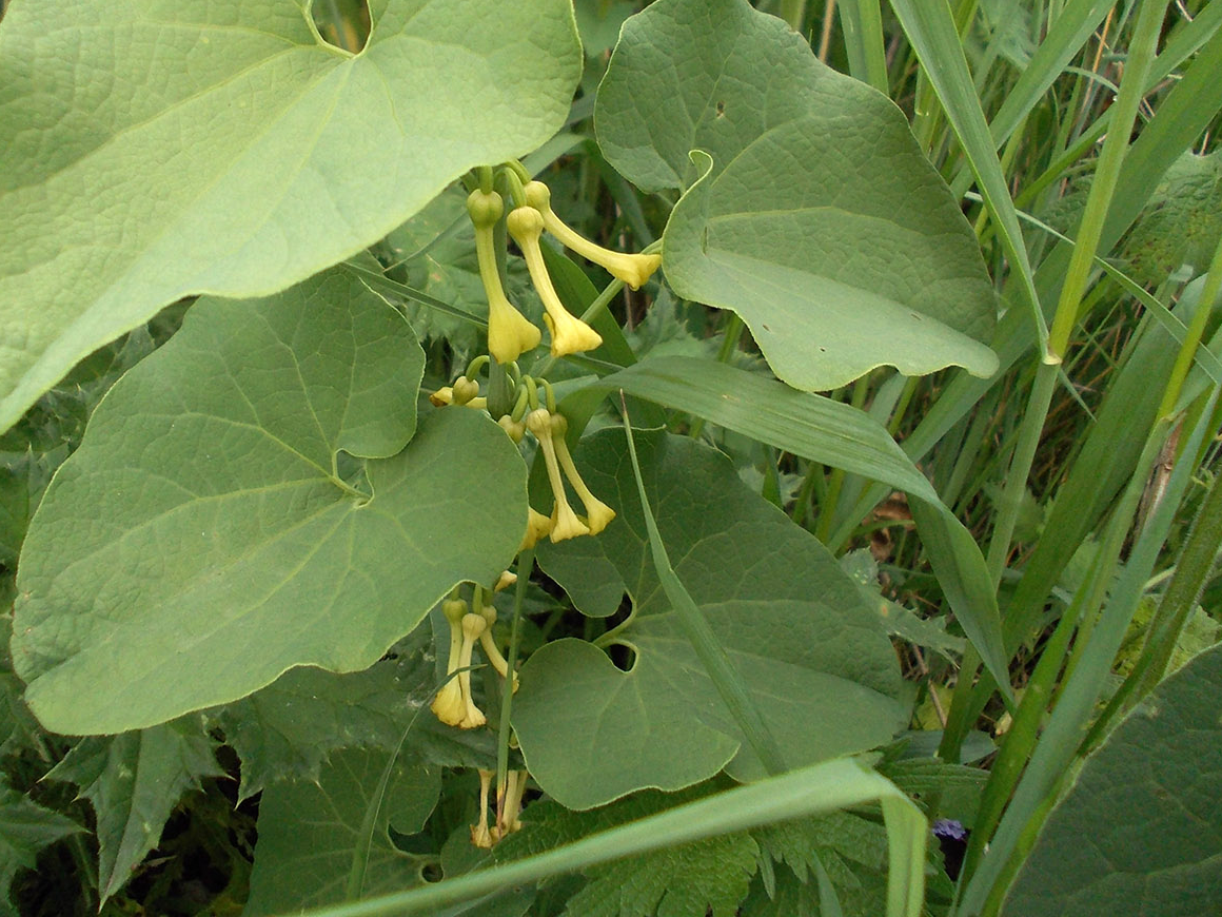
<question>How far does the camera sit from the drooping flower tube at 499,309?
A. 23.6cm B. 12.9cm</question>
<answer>A</answer>
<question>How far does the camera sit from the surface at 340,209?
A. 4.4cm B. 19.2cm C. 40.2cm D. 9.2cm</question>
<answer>B</answer>
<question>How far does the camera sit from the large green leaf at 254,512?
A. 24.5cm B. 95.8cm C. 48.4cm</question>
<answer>A</answer>
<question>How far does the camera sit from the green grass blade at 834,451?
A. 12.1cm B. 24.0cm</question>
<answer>B</answer>
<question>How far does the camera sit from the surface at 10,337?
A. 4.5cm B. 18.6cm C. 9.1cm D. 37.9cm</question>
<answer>B</answer>
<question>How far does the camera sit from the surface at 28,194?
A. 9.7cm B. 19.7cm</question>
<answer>B</answer>
